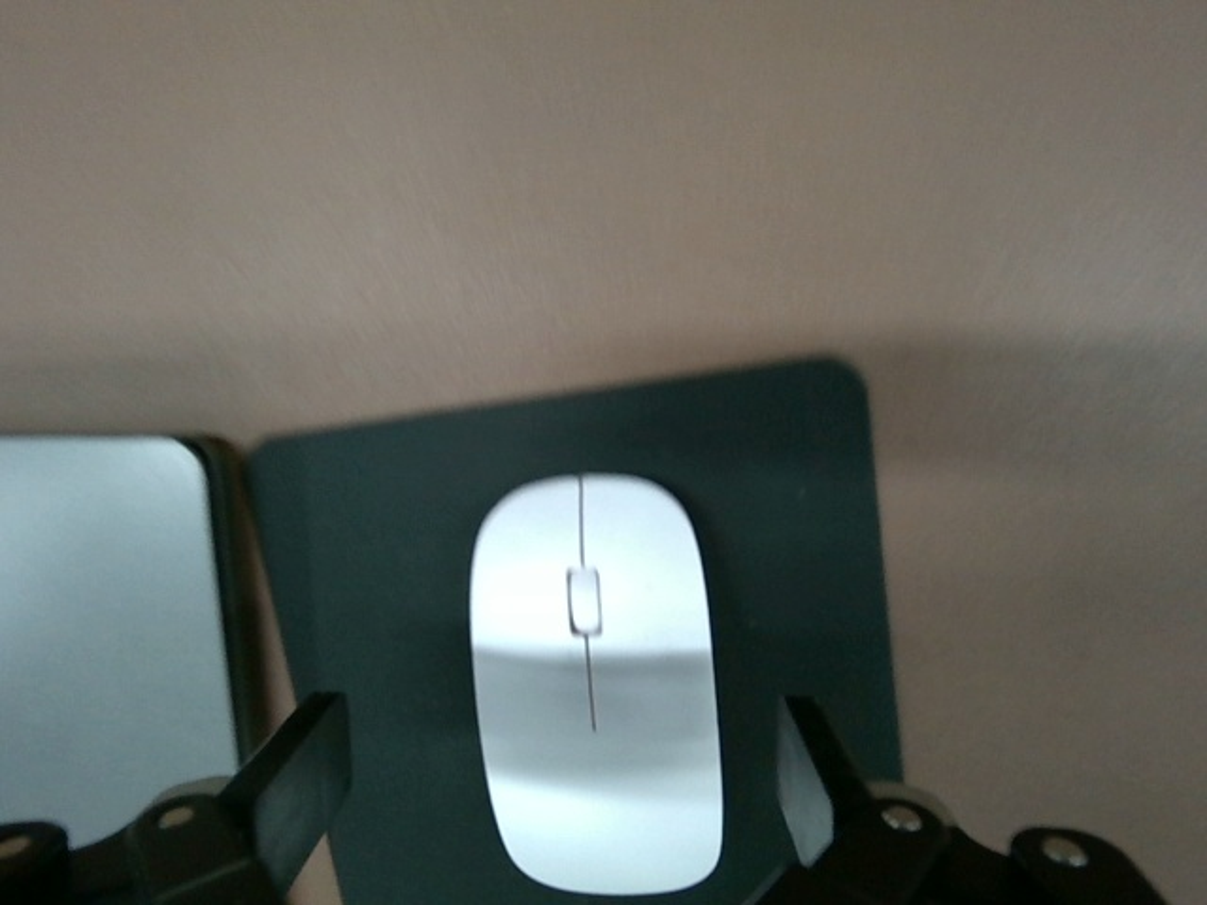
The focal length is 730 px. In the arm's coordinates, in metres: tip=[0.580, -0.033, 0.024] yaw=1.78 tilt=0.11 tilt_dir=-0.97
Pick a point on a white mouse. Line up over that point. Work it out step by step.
White mouse: at (595, 660)
Where the gripper would land: (569, 718)
Gap right in the image ≈ 0.007 m
Gap up in the image ≈ 0.014 m
Image right, in the arm's axes = (cos(yaw), sin(yaw)) = (cos(1.78), sin(1.78)) = (-0.208, 0.978)
Image up, in the arm's axes = (-sin(yaw), cos(yaw)) = (-0.978, -0.208)
Move = gap right · image right + gap up · image up = 0.007 · (-0.208, 0.978) + 0.014 · (-0.978, -0.208) = (-0.015, 0.004) m
Goal = tip + move = (0.580, -0.033) + (-0.015, 0.004) = (0.565, -0.029) m
Length of the move = √((-0.015)² + 0.004²) = 0.016 m
Lined up to begin with (within 0.02 m)? 0.016 < 0.02, so yes
